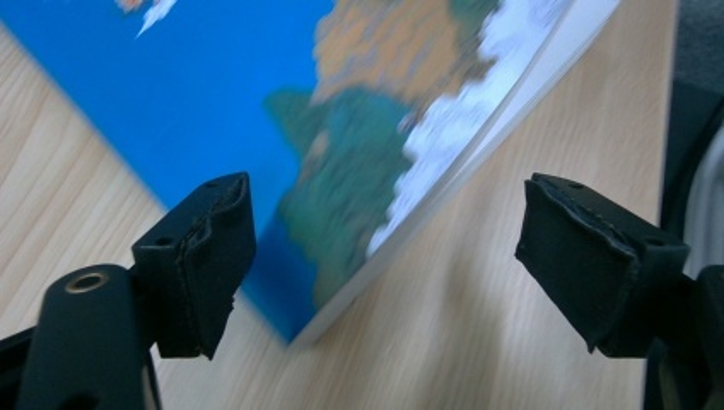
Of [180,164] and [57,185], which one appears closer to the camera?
[180,164]

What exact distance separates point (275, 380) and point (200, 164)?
71 mm

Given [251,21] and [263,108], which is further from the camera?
[251,21]

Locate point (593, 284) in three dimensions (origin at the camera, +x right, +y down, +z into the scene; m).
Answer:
(0.045, 0.015, 0.072)

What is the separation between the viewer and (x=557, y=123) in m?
0.148

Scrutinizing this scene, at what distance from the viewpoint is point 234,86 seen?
0.391 ft

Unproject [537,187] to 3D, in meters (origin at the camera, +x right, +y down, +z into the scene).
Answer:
(0.041, -0.004, 0.086)

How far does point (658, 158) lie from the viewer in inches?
5.51

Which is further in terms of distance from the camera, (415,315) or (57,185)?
(57,185)

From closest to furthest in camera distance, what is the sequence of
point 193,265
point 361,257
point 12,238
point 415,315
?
1. point 193,265
2. point 361,257
3. point 415,315
4. point 12,238

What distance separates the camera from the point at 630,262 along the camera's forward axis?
6.2cm

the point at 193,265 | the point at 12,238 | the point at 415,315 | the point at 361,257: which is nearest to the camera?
the point at 193,265

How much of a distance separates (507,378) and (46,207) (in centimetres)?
18.1

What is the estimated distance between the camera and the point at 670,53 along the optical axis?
6.29 inches

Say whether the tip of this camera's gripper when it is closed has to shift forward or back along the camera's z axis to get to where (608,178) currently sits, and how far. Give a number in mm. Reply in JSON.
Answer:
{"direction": "forward", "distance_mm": 26}

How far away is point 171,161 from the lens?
11.0cm

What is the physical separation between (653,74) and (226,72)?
172 mm

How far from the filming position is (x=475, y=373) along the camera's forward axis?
114 millimetres

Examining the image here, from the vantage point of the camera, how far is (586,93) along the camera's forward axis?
15.3cm

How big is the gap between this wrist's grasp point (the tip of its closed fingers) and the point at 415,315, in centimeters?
3.6

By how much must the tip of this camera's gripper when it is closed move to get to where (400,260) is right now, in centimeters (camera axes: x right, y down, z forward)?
(0.3, 1.7, 1.8)

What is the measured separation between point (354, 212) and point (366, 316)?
0.042 m

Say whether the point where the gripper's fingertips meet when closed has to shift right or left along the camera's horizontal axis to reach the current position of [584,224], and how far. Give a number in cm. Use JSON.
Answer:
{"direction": "right", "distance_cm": 3.4}

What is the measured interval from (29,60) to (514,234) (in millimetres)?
235

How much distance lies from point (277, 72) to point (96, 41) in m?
0.074

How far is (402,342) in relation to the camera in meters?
0.119

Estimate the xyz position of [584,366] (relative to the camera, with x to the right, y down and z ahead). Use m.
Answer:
(0.068, 0.049, 0.112)
